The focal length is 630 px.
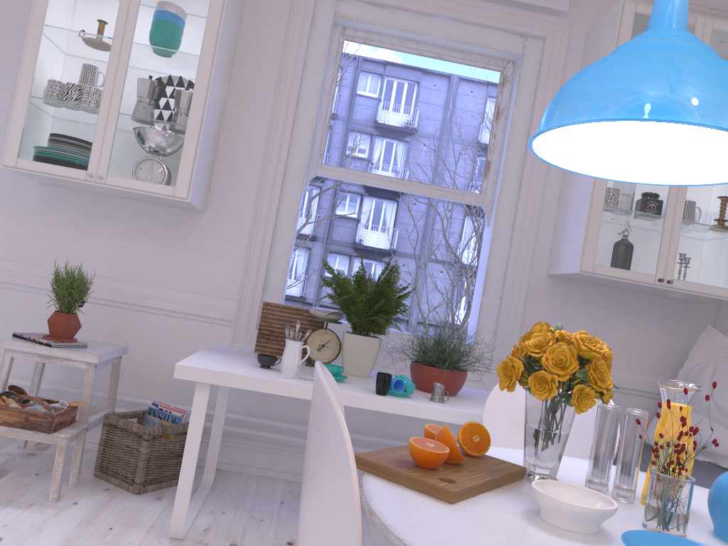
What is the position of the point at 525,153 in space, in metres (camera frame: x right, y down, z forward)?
(0.86, -0.64, 3.35)

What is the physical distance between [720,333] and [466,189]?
146 cm

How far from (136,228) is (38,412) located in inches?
43.6

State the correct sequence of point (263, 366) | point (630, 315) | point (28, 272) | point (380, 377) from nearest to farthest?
point (380, 377) < point (263, 366) < point (28, 272) < point (630, 315)

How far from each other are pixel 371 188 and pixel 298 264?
1096 mm

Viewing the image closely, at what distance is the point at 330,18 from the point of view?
3.29m

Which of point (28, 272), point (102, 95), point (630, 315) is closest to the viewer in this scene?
point (102, 95)

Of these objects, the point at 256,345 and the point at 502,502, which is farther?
the point at 256,345

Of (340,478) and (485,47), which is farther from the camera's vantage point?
(485,47)

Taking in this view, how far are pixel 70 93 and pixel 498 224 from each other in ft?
7.02

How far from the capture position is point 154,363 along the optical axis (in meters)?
3.15

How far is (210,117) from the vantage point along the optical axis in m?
2.92

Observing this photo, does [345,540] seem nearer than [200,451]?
Yes

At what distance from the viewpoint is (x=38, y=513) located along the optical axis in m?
2.23

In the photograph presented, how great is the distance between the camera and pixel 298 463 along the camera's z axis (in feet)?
10.4

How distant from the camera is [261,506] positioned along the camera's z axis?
8.82 ft

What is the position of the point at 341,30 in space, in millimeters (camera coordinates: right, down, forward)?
(-120, -1306, 3392)

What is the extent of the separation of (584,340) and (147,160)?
7.04 ft

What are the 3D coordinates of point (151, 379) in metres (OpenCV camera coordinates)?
(-1.06, 0.53, 3.15)

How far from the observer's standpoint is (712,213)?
2.97 m

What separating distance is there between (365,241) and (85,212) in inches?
147

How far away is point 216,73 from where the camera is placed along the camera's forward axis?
9.47 feet

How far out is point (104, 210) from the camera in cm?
315
